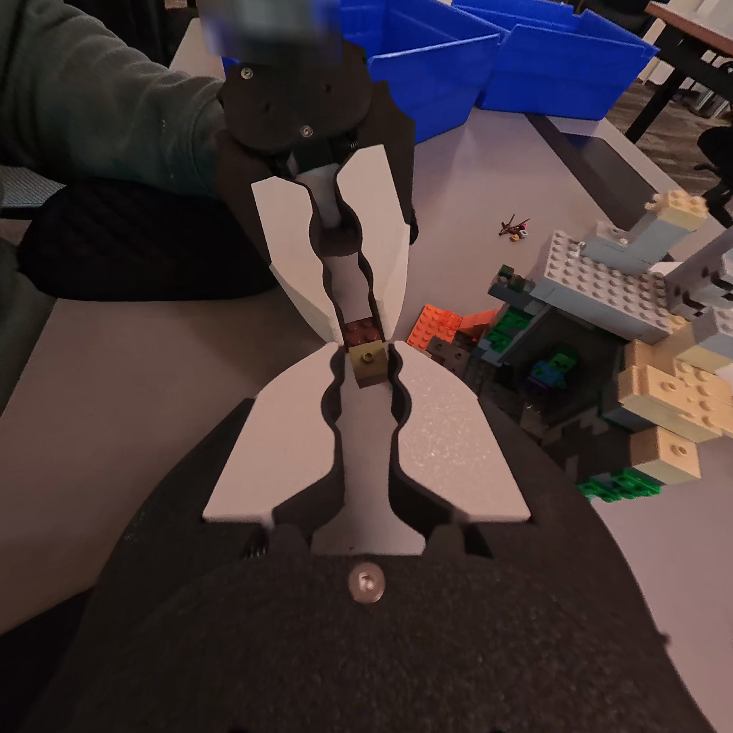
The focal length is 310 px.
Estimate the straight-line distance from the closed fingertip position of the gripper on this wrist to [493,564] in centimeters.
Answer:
10.3

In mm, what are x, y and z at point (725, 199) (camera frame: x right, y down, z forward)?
(1895, -882, 1625)

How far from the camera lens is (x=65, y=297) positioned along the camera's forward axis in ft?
0.696

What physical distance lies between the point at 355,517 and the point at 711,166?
2605 millimetres

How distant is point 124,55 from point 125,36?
1028mm

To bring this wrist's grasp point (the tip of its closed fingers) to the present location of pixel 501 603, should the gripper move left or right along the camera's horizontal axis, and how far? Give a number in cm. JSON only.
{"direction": "right", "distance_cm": 2.1}

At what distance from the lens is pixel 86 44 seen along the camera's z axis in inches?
8.93

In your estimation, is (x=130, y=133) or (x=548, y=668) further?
(x=130, y=133)

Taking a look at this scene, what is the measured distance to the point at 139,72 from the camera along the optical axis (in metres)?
0.232

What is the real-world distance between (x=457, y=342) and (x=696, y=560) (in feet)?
0.652

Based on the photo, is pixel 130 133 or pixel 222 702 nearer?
pixel 222 702

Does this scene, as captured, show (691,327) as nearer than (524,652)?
No

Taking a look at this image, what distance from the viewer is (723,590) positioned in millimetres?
183

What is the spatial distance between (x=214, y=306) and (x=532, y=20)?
2.702 ft

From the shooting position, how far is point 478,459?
0.075m

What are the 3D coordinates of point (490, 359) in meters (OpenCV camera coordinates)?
(0.095, -0.005, 0.234)

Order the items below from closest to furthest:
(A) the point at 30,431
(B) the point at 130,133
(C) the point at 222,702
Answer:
(C) the point at 222,702
(A) the point at 30,431
(B) the point at 130,133

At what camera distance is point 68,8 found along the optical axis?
0.232 metres

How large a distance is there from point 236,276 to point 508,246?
277 millimetres

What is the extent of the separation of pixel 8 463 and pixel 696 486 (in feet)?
1.389

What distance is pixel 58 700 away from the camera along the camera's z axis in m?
0.041

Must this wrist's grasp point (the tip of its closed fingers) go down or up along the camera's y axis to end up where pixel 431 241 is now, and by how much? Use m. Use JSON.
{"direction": "up", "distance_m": 0.119}

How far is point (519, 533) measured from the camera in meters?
0.060

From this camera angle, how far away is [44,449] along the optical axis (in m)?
0.165

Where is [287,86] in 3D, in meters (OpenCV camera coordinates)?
(-0.038, -0.134, 0.147)

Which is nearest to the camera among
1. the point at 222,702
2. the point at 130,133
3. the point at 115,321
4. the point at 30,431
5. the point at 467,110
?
the point at 222,702

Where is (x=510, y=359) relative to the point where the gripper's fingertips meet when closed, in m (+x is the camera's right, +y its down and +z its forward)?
(0.107, 0.004, 0.085)
